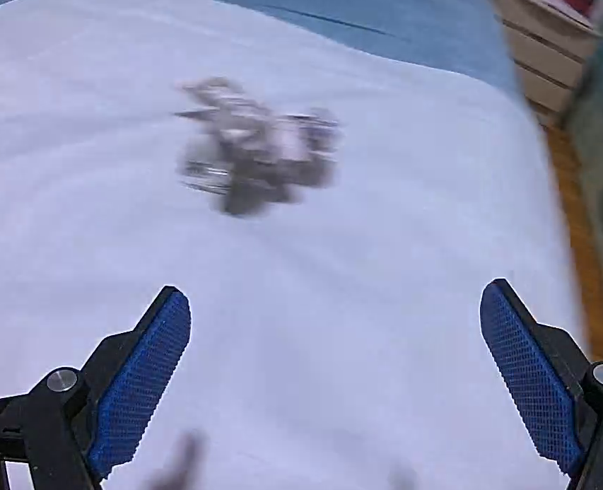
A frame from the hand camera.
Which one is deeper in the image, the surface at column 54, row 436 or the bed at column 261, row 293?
The bed at column 261, row 293.
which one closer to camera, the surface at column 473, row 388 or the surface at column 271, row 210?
The surface at column 473, row 388.
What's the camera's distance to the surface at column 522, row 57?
Approximately 1442mm.
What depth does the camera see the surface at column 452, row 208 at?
Approximately 338mm.
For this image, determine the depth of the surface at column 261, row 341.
Approximately 222mm.
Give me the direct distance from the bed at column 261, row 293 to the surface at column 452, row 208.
Approximately 184mm.
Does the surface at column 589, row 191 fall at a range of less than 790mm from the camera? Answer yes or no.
No.
